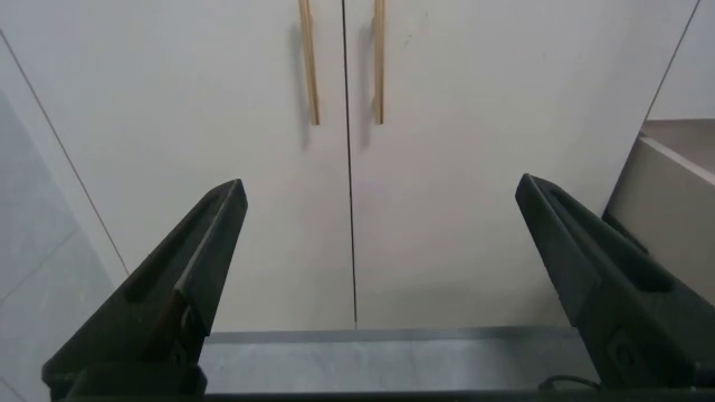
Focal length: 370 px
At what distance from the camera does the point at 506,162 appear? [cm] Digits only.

49.8

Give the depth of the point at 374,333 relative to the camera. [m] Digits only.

0.783

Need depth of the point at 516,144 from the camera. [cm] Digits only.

48.3

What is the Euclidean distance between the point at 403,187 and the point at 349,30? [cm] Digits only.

21.6

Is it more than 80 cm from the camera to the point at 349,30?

No.

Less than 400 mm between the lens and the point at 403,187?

No.

